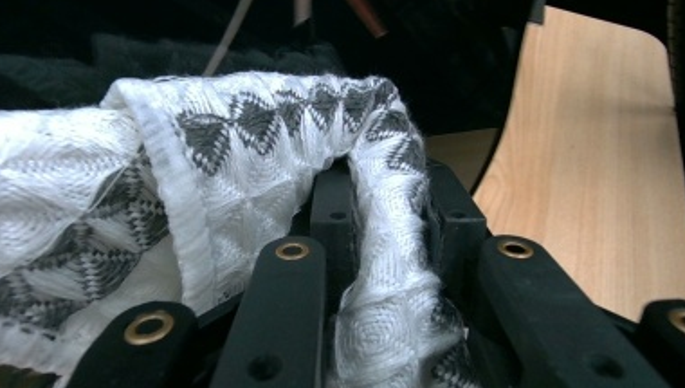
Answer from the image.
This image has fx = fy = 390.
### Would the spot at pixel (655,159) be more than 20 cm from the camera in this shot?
Yes.

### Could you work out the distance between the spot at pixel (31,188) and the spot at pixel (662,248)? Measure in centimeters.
About 27.4 cm.

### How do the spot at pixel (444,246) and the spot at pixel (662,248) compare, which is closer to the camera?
The spot at pixel (444,246).

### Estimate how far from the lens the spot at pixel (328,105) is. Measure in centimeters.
About 9.9 cm.

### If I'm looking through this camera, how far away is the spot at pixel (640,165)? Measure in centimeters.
About 24.7 cm.

